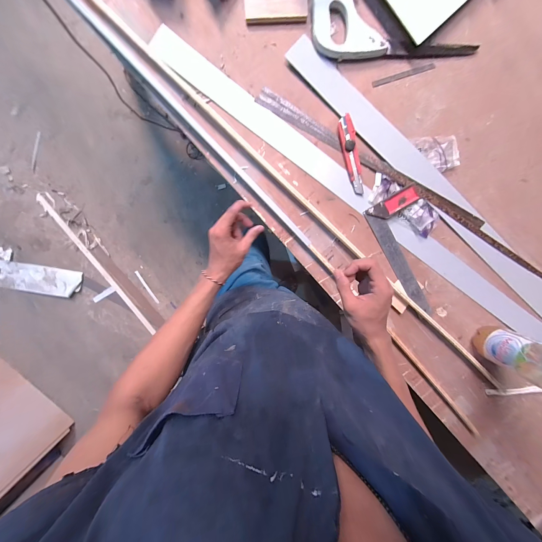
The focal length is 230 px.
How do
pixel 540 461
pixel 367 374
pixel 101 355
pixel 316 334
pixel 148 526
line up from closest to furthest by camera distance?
pixel 148 526, pixel 367 374, pixel 316 334, pixel 540 461, pixel 101 355

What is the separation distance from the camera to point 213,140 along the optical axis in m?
0.49

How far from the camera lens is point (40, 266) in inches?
53.05

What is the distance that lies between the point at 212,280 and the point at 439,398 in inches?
26.14

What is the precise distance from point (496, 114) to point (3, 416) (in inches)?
97.37

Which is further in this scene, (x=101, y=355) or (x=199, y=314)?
(x=101, y=355)

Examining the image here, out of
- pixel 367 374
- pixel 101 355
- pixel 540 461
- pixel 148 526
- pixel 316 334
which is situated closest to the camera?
pixel 148 526

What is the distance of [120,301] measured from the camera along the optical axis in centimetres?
138.4

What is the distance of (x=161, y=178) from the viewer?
1305mm

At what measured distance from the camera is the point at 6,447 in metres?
1.32

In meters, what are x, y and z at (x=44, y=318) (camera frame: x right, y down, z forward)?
(-1.306, 0.275, 1.342)

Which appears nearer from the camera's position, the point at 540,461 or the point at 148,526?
the point at 148,526

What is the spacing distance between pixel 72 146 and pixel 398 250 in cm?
170.5

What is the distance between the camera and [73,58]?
118.6cm

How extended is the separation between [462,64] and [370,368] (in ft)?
2.20

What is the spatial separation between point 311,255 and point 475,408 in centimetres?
61.3

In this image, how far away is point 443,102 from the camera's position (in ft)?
1.67

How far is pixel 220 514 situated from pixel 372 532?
94 mm

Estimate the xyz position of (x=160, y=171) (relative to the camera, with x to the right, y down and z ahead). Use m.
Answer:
(-0.612, -0.555, 1.294)

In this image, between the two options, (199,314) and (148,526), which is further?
(199,314)

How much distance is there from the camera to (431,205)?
0.54 meters

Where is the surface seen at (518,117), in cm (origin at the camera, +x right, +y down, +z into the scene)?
(53.7, -33.3, 50.5)

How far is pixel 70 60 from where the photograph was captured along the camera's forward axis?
118.7 centimetres
